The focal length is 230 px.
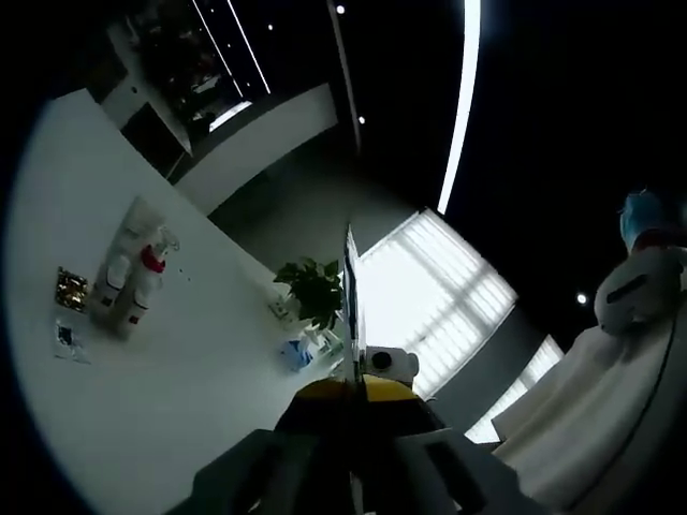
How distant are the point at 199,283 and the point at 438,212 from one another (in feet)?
9.307

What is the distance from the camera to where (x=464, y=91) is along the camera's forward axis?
1.056 metres

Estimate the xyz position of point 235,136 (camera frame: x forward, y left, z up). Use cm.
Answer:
(192.7, 130.7, 149.6)

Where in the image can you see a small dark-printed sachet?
(67,338)

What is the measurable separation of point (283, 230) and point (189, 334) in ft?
8.781

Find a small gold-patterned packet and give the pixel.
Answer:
[71,290]

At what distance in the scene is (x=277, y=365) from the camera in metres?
0.630

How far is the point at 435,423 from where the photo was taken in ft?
0.214

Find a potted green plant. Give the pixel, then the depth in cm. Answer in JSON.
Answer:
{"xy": [319, 292], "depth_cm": 105.5}

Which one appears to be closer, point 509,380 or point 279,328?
point 279,328

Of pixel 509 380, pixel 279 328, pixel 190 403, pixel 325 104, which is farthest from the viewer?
pixel 325 104

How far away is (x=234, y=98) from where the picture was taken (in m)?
3.901

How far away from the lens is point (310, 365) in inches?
35.19

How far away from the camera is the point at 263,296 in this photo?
1.033 meters

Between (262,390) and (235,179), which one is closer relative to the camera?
(262,390)

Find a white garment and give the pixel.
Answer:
(623, 397)

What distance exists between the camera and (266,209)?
3.029m

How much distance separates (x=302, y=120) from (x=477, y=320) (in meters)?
3.154

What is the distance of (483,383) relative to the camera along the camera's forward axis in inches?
77.93

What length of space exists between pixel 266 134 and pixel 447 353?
125.62 inches

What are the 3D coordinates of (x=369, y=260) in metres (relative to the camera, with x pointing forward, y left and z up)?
(2.647, -0.186, 0.139)

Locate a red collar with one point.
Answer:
[152, 261]
